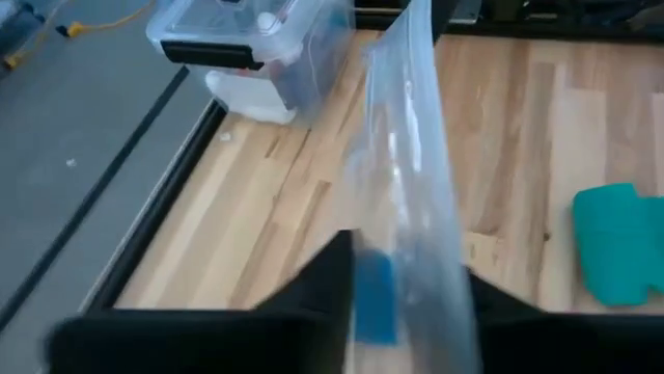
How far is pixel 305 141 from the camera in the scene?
1.531 feet

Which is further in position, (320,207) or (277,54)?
(320,207)

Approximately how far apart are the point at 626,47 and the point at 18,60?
3.21 m

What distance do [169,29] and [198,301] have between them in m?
0.30

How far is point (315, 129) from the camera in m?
0.47

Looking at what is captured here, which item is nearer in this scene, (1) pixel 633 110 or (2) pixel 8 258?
(1) pixel 633 110

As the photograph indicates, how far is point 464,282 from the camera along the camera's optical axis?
0.07 meters

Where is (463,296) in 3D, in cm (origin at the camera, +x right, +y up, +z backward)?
(2.4, -2.0, -6.2)

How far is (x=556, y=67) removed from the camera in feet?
1.47

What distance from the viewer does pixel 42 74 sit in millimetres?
2140

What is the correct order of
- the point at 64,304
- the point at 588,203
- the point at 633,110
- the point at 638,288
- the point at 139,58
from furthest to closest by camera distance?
1. the point at 139,58
2. the point at 64,304
3. the point at 633,110
4. the point at 588,203
5. the point at 638,288

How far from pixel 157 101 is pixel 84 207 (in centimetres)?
66.0

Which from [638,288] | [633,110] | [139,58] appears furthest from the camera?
[139,58]

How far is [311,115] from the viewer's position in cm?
46.4

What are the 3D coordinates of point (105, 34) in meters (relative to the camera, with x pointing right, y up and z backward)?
(-1.572, 1.063, -2.270)

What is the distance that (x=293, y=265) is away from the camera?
1.226 ft

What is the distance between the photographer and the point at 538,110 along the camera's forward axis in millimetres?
417

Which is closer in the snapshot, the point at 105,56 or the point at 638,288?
the point at 638,288

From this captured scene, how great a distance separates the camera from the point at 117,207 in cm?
146.3

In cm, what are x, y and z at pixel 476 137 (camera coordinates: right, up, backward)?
(17.6, 6.5, -41.5)

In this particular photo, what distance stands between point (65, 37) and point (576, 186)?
311.3 centimetres

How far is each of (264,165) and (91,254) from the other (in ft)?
4.27

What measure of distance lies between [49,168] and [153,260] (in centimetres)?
176.5
